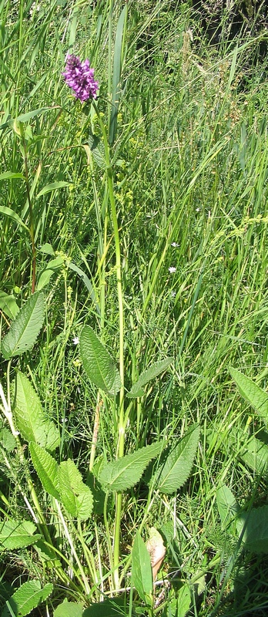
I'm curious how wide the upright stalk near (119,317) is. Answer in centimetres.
0.4 cm.
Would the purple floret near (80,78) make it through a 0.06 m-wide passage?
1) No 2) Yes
2) Yes
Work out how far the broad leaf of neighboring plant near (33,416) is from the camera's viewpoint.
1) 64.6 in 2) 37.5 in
2) 37.5 in
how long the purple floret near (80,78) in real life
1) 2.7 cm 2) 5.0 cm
2) 5.0 cm
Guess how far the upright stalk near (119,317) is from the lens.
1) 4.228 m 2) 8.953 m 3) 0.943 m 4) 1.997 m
3) 0.943 m
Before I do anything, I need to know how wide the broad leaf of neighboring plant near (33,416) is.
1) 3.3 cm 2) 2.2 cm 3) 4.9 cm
1) 3.3 cm
